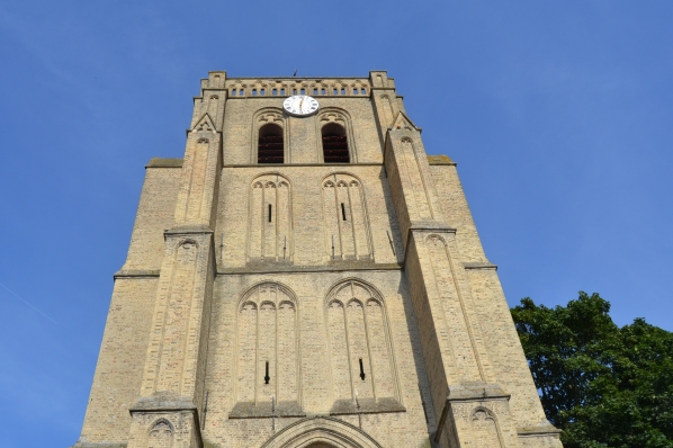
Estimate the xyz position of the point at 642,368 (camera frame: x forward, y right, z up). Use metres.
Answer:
(18.49, 8.88, -4.20)

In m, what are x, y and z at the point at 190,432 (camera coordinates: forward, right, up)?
(11.99, -2.83, -4.06)

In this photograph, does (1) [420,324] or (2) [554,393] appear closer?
(1) [420,324]

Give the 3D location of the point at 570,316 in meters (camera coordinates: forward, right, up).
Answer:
(21.20, 7.83, -3.11)

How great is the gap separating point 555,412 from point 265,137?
13985 mm

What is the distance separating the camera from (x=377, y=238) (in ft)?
61.6

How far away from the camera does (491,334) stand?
52.2 feet

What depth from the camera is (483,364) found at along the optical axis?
13615mm

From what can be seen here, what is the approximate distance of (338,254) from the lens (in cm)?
1828

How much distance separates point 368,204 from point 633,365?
359 inches

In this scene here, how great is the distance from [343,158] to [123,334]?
10818 millimetres

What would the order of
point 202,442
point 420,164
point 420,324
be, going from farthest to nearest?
1. point 420,164
2. point 420,324
3. point 202,442

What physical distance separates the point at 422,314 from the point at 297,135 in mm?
10115

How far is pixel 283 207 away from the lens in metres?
19.8

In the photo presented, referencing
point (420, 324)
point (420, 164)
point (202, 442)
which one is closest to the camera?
point (202, 442)

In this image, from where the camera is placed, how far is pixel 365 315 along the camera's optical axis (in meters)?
16.5

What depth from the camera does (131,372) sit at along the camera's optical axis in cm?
1464

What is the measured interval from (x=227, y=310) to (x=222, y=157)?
6.64 metres

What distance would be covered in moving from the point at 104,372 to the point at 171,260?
3058mm

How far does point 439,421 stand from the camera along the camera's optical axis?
532 inches

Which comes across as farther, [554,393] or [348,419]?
[554,393]

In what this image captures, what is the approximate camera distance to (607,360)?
64.2 ft
